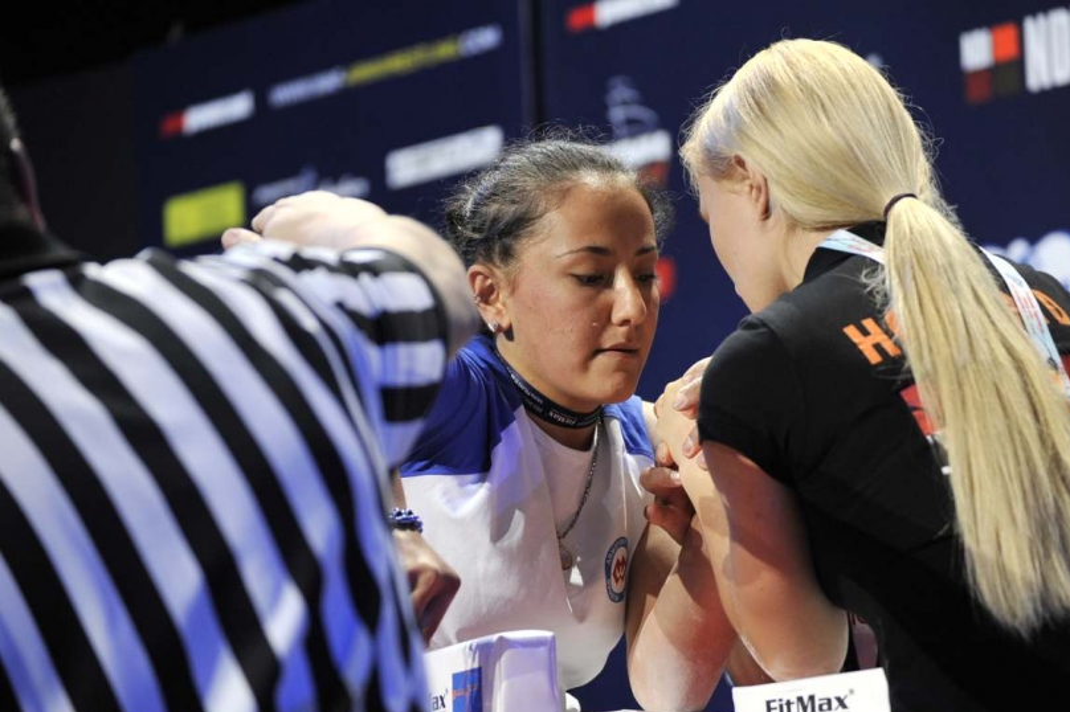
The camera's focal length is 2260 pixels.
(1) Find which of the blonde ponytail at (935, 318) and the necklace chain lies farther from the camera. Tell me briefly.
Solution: The necklace chain, I'd say.
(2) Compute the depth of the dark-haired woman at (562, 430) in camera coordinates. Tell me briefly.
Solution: Close to 8.5 ft.
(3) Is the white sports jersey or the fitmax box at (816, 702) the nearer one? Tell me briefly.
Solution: Going with the fitmax box.
